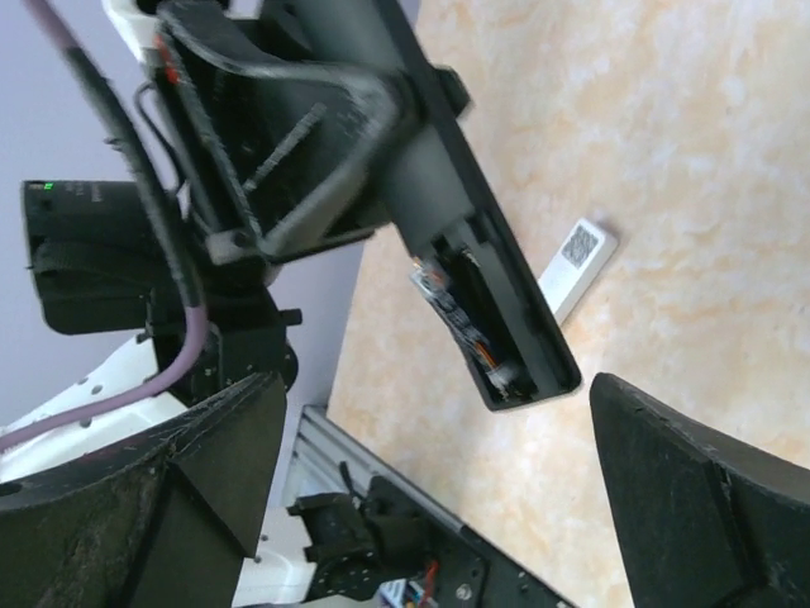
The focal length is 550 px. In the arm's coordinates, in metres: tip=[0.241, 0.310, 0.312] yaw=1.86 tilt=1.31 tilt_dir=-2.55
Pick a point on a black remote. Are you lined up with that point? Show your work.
Black remote: at (486, 318)
Spot straight below the gripper: (491, 391)
Offset right in the picture ≈ 0.008 m
Offset up in the picture ≈ 0.019 m
Picture right, in the arm's axes = (cos(yaw), sin(yaw)) = (cos(1.86), sin(1.86)) = (-0.285, 0.958)
Picture up, in the arm's axes = (-sin(yaw), cos(yaw)) = (-0.958, -0.285)
Move = offset right * picture right + offset up * picture up = 0.008 * (-0.285, 0.958) + 0.019 * (-0.958, -0.285) = (-0.020, 0.002) m
Goal = tip + move = (0.241, 0.310) + (-0.020, 0.002) = (0.221, 0.312) m
Length of the move = sqrt((-0.020)^2 + 0.002^2) = 0.02010 m
Lined up (within 0.02 m)? 0.02010 >= 0.02, so no
